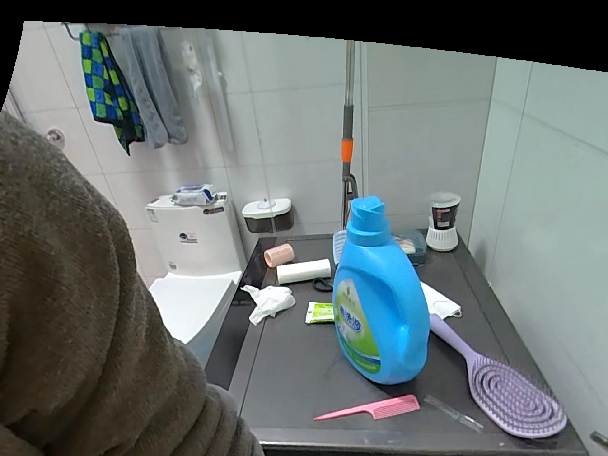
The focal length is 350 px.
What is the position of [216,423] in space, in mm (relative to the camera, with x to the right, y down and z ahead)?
(-64, 142, 251)

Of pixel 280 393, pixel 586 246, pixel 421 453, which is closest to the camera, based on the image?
pixel 421 453

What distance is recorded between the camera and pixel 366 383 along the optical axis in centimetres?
54.5

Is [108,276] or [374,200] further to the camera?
[374,200]

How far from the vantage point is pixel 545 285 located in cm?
81.1

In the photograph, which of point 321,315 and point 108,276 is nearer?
point 108,276

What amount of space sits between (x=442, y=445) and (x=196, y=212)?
1.194 meters

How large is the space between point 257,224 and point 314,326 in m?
0.846

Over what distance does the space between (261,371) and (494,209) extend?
2.156ft

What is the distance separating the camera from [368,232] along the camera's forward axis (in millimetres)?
460

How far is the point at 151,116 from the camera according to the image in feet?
4.133

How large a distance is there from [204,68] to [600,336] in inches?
54.94

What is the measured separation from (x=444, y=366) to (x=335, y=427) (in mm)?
197

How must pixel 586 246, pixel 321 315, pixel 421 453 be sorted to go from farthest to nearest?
1. pixel 586 246
2. pixel 321 315
3. pixel 421 453

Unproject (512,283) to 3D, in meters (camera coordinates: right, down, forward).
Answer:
(0.501, 0.133, 0.836)

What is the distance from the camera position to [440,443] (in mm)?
465

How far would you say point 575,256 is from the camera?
0.786 metres

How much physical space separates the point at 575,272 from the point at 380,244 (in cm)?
61.1

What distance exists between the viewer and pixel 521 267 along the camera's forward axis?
82.5cm

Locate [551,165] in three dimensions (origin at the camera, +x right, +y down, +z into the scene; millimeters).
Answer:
(546, -138, 764)

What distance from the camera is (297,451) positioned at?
1.535ft

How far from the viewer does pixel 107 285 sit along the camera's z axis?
178 millimetres

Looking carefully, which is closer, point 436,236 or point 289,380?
point 289,380
